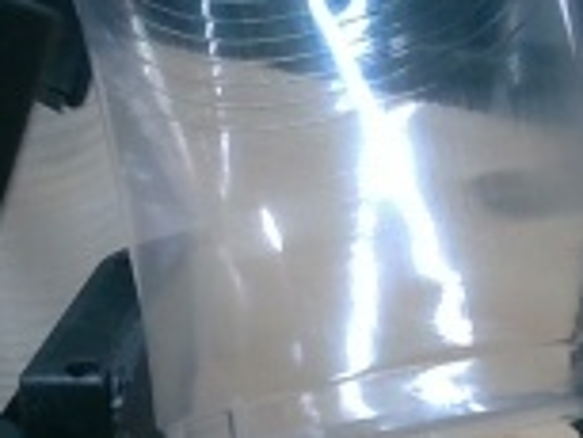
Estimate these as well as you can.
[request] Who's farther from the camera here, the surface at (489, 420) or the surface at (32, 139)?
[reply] The surface at (32, 139)
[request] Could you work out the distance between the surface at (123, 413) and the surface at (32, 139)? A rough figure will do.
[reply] 128mm
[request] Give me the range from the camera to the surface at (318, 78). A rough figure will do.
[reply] 75mm
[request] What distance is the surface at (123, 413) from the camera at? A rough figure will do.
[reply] 72mm
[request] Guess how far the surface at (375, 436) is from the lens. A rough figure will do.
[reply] 69mm
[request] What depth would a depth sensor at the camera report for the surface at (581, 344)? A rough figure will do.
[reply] 74mm
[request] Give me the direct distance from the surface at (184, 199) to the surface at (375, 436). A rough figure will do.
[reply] 27mm
